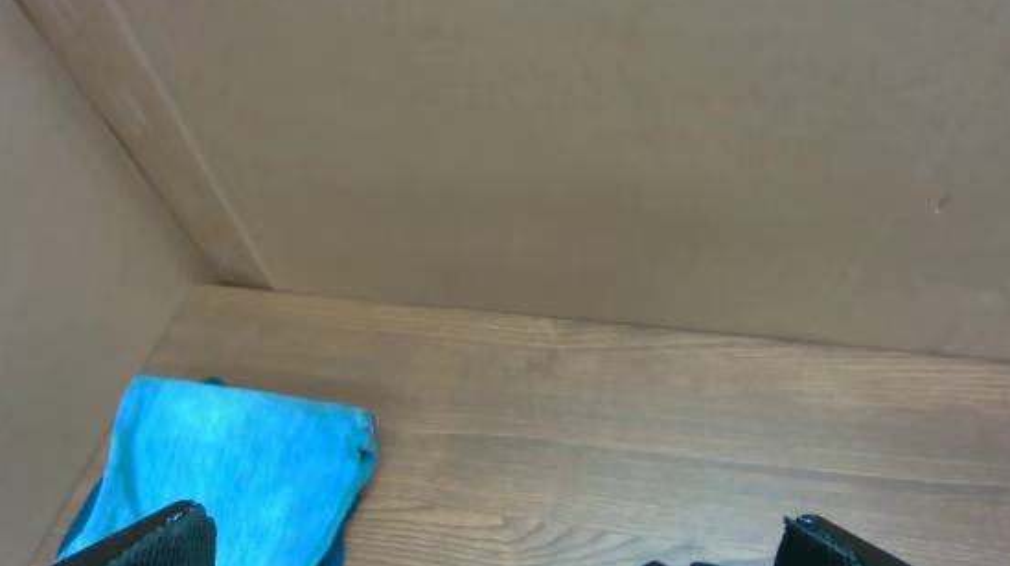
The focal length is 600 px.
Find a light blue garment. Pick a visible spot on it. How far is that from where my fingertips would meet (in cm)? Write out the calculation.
Where the fingertips would meet: pixel (495, 536), depth ≈ 9.5 cm
Light blue garment: pixel (263, 454), depth ≈ 55.5 cm
Forward = object depth - fingertip depth = 55.5 - 9.5 = 46.0 cm
Right of the fingertips ≈ -22.0 cm
Down from the fingertips ≈ 8.8 cm
Distance = sqrt(forward^2 + right^2 + down^2) = sqrt(46.0^2 + (-22.0)^2 + 8.8^2) = 51.7 cm
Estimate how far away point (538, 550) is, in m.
0.58
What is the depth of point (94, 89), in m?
0.57
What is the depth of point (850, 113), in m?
0.46
